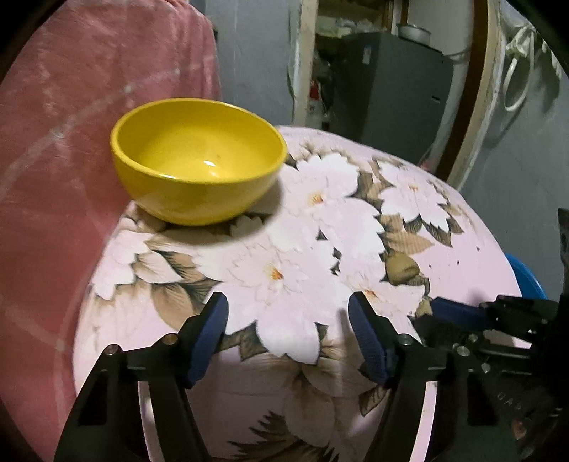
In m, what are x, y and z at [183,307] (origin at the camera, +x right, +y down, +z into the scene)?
(-0.059, 0.039, 0.113)

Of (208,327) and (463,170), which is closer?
(208,327)

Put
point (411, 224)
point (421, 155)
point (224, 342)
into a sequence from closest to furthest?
point (224, 342)
point (411, 224)
point (421, 155)

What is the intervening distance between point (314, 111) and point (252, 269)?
1492 millimetres

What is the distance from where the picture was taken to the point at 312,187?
20.7 cm

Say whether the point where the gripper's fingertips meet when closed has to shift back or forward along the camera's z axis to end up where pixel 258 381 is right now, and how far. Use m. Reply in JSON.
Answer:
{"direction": "back", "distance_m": 0.036}

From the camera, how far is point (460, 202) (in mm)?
241

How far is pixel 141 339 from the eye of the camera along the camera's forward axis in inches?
3.61

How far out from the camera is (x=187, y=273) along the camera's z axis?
0.422 feet

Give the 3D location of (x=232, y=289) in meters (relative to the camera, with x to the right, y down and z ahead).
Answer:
(-0.033, 0.031, 0.130)

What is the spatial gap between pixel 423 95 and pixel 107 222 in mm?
1248

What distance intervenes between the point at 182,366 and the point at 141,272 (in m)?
0.082

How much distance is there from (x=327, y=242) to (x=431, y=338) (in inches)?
4.39

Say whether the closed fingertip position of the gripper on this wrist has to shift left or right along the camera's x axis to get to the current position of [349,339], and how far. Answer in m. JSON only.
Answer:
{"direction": "right", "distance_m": 0.039}

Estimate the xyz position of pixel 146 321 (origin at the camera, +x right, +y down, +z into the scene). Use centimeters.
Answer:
(-7.9, 4.6, 9.9)

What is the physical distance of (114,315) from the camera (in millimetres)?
94

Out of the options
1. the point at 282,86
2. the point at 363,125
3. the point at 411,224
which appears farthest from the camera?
the point at 363,125

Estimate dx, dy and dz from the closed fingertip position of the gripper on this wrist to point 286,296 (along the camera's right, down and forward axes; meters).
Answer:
(0.001, 0.001, 0.005)

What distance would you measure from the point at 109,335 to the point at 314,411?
121 mm

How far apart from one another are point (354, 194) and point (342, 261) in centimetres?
7.6

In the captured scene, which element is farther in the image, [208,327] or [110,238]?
[110,238]

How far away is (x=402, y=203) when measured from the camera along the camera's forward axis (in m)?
0.206

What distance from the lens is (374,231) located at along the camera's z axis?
7.34 inches

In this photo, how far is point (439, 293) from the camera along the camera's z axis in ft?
0.503

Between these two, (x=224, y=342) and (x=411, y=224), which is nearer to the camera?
(x=224, y=342)

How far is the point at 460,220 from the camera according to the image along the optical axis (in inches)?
8.06

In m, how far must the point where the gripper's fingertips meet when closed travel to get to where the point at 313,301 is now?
0.019
